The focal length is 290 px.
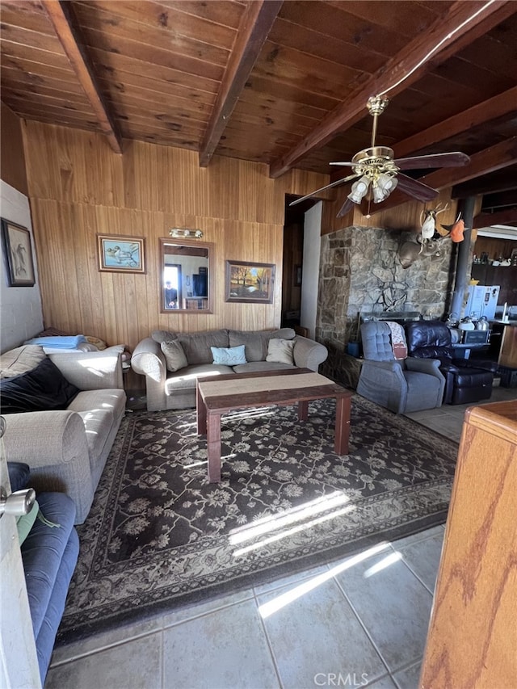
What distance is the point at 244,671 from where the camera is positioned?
1043 millimetres

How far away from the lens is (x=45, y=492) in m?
1.43

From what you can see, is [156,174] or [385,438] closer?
[385,438]

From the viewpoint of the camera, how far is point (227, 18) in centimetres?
175

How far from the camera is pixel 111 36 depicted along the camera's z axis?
1916 millimetres

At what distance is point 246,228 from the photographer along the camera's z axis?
4094mm

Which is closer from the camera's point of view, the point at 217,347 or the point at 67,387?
the point at 67,387

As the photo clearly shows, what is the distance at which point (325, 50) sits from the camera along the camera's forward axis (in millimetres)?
1965

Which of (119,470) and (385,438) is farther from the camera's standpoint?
(385,438)

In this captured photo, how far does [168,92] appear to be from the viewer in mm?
2488

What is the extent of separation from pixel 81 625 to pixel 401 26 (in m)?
3.51

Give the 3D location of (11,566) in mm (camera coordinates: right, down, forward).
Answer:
(-545, 490, 638)

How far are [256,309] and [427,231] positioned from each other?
8.08 ft

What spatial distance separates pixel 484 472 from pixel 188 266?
3818mm

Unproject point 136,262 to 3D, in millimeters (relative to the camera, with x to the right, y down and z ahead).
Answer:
(-1550, -1033, 3658)

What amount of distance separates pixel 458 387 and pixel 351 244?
229 centimetres

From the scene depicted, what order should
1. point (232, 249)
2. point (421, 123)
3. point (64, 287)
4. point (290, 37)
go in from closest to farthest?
1. point (290, 37)
2. point (421, 123)
3. point (64, 287)
4. point (232, 249)

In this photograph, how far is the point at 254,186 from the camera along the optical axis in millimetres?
4035

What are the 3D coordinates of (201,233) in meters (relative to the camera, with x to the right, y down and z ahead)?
(-0.76, -1.49, 3.86)

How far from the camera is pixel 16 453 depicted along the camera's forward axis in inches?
51.8

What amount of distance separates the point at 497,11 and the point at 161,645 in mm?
3331

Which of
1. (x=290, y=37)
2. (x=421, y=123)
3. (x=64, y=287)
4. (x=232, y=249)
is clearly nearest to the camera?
(x=290, y=37)

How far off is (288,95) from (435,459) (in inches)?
130
